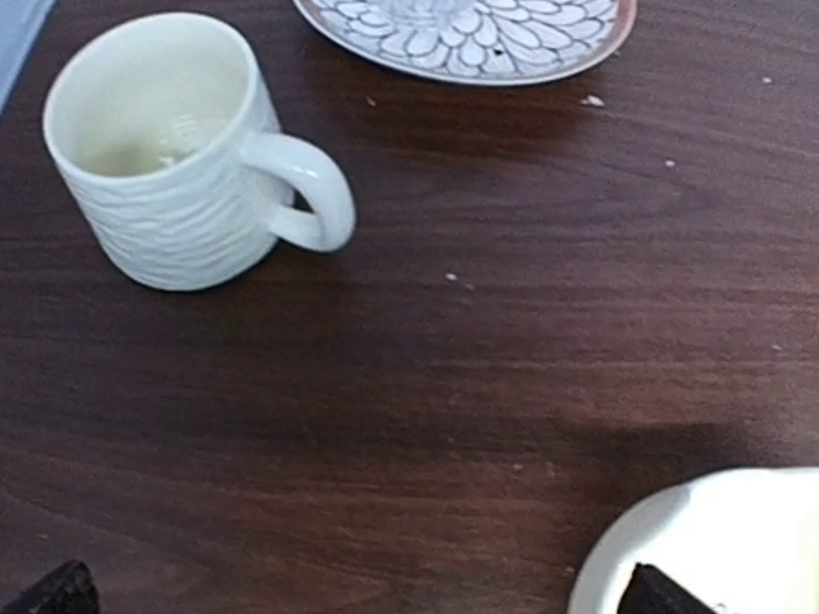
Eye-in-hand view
Question: Is the small white cup at (178, 166)'s width under 5 cm?
Answer: no

Question: For this image, determine the depth of the patterned plate at (553, 12). Report lengths in centimeters. Just the number.
Answer: 34.4

